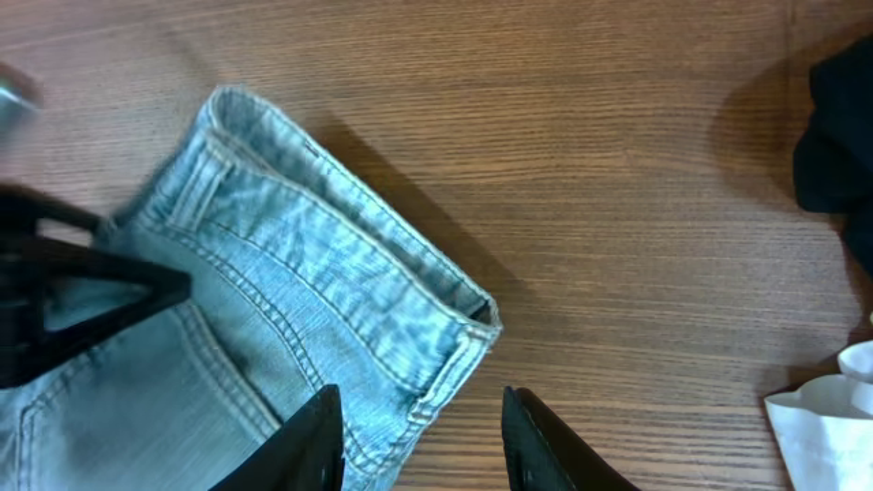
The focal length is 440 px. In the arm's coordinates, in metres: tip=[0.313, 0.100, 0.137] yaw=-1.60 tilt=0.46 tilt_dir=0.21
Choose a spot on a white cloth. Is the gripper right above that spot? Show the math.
White cloth: pixel (820, 415)
Going straight down, the gripper lands at: (465, 312)
Offset right in the image ~ 0.163 m
Offset up in the image ~ -0.041 m
Image right, in the arm's axes = (cos(yaw), sin(yaw)) = (cos(-1.60), sin(-1.60)) = (-0.029, -1.000)
Image up, in the arm's axes = (-sin(yaw), cos(yaw)) = (1.000, -0.029)
Move = offset right * image right + offset up * image up = 0.163 * (-0.029, -1.000) + (-0.041) * (1.000, -0.029) = (-0.046, -0.162) m
Goal = tip + move = (0.313, 0.100) + (-0.046, -0.162) = (0.267, -0.062) m
Length of the move = sqrt((-0.046)**2 + (-0.162)**2) = 0.168 m
Lined up (within 0.02 m)? 0.168 >= 0.02, so no
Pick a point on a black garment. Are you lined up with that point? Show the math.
Black garment: pixel (835, 145)
Going straight down, the gripper lands at: (465, 312)
Offset right in the image ~ 0.163 m
Offset up in the image ~ 0.080 m
Image right, in the arm's axes = (cos(yaw), sin(yaw)) = (cos(-1.60), sin(-1.60)) = (-0.029, -1.000)
Image up, in the arm's axes = (-sin(yaw), cos(yaw)) = (1.000, -0.029)
Move = offset right * image right + offset up * image up = 0.163 * (-0.029, -1.000) + 0.080 * (1.000, -0.029) = (0.075, -0.165) m
Goal = tip + move = (0.313, 0.100) + (0.075, -0.165) = (0.388, -0.065) m
Length of the move = sqrt(0.075**2 + (-0.165)**2) = 0.181 m
Lined up (within 0.02 m)? 0.181 >= 0.02, so no
